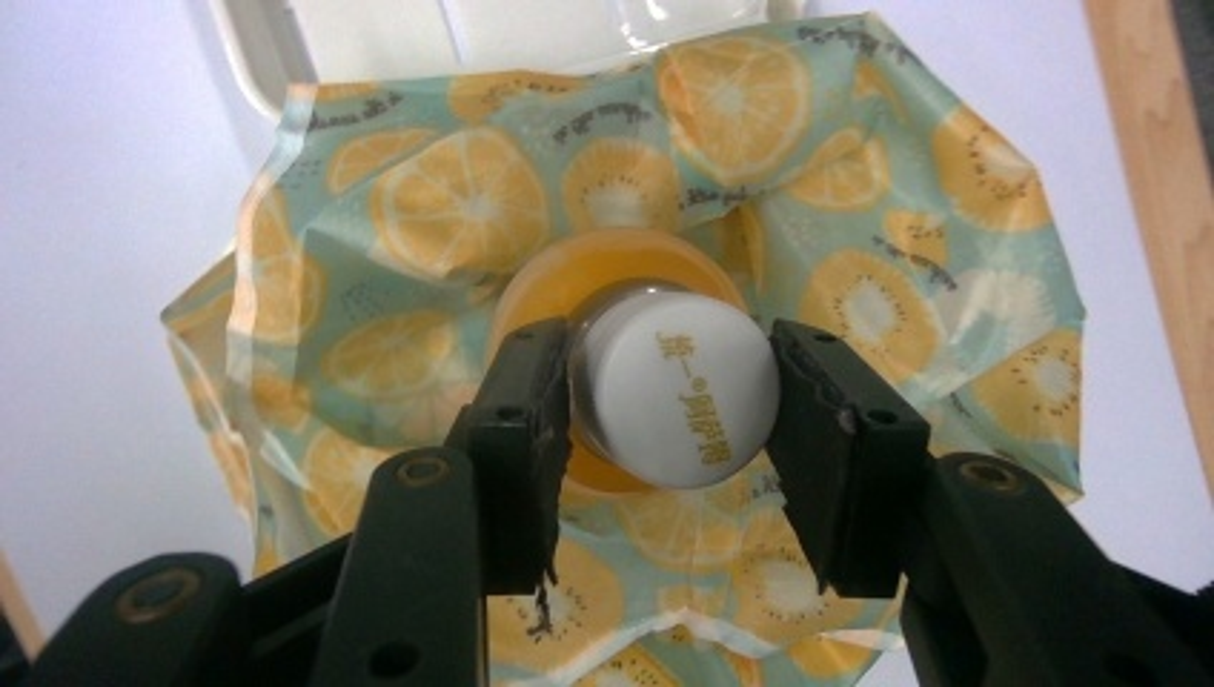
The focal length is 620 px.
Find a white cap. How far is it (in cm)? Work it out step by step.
Location: (674, 399)
Edges: (571, 386), (777, 386)
Size in pixels = 777 - 571 = 206 px
Real size ~ 3.1 cm
Distance from the camera = focal length * real size / size in pixels = 620 * 3.1 / 206 = 9.3 cm
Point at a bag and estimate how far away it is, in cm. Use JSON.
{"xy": [430, 216], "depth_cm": 15.8}
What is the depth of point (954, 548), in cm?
6.2
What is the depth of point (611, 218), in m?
0.20
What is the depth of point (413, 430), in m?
0.23
